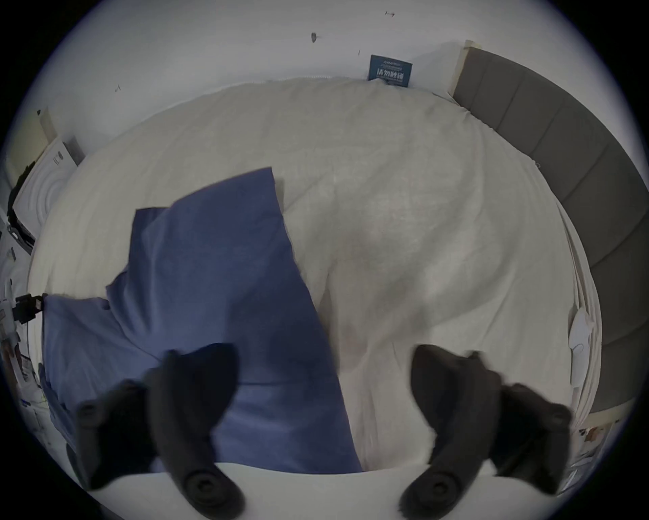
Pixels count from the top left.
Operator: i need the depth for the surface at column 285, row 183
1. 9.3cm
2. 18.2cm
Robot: 2
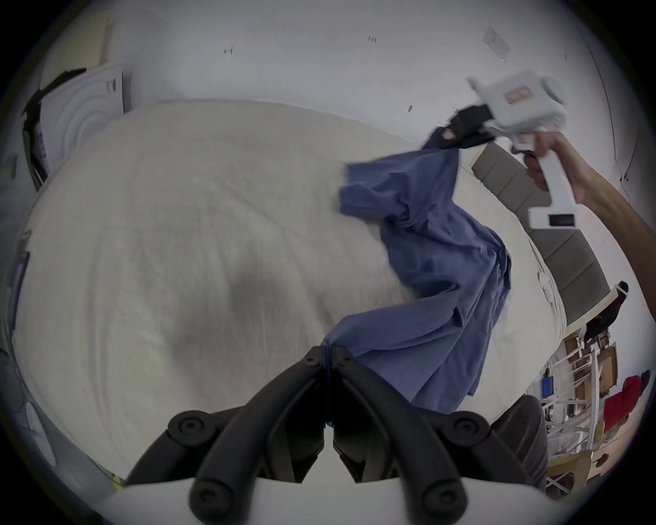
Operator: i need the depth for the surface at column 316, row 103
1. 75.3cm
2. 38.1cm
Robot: 1
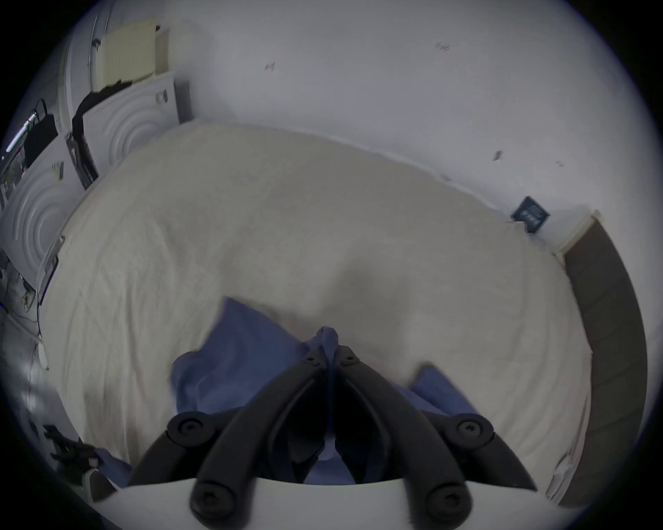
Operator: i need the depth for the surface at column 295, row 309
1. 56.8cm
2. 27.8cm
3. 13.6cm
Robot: 2
